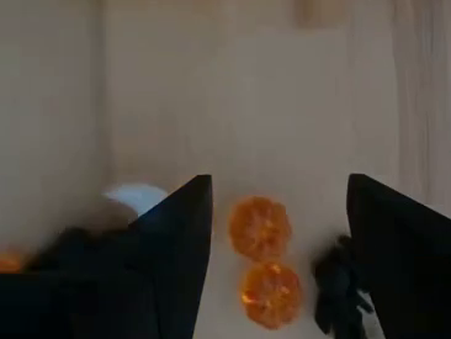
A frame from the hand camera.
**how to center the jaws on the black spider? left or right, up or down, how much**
2.8cm to the right / 6.2cm down

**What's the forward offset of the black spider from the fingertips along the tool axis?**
2.2cm

